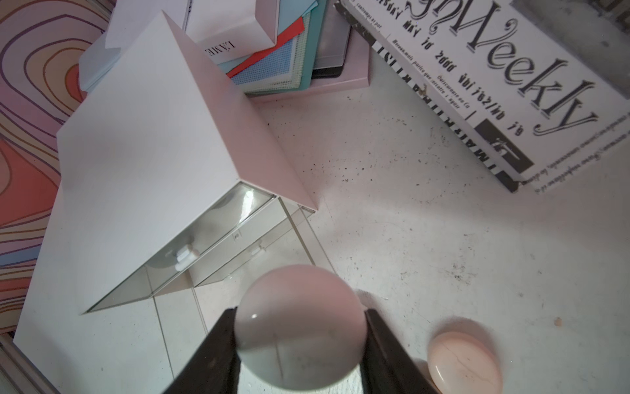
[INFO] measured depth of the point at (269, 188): 15.7 cm
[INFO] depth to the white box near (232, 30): 24.8 cm
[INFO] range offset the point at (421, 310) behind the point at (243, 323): 12.2 cm
